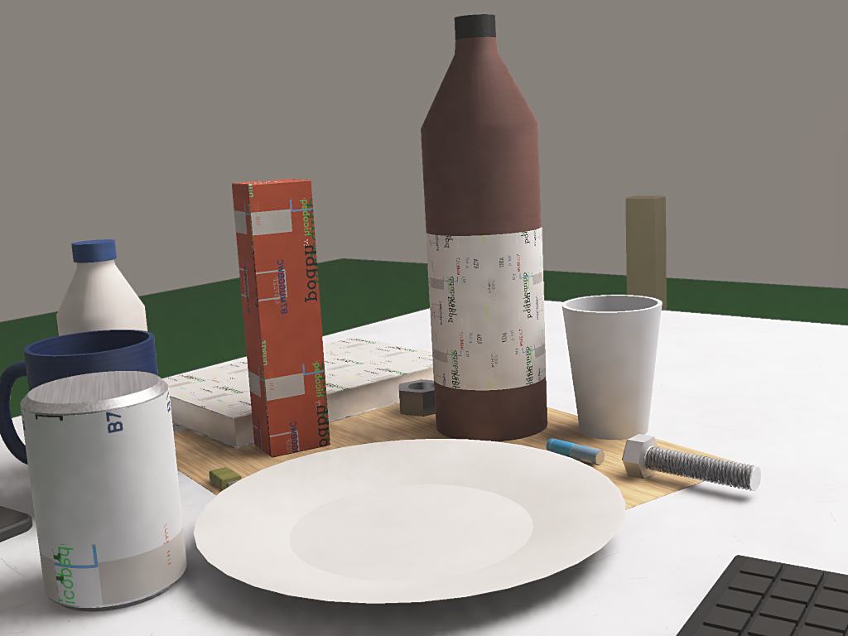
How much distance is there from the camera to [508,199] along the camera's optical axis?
718 millimetres

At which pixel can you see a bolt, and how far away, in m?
(686, 464), 0.633 m

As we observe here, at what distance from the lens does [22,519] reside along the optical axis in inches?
24.43

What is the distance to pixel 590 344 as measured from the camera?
723 mm

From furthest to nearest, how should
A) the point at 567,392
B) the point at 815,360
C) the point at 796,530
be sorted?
1. the point at 815,360
2. the point at 567,392
3. the point at 796,530

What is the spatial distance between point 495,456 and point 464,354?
3.85 inches

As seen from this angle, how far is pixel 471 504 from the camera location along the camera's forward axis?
2.020 feet

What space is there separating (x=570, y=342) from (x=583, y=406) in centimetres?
4.9

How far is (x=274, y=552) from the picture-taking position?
55.1 centimetres

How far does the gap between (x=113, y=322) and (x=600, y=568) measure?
380 millimetres

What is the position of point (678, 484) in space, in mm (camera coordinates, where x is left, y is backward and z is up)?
(-164, -643, -107)

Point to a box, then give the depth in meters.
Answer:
(281, 315), 0.726 meters

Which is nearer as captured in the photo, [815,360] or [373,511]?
[373,511]

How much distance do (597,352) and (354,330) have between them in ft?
1.705

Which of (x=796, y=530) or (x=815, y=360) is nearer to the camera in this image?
(x=796, y=530)

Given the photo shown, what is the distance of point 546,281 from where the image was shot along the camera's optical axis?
218.43 inches

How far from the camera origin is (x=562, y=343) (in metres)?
1.070

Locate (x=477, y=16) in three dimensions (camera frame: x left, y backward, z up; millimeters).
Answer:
(-38, -719, 216)

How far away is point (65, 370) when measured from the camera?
0.619 metres
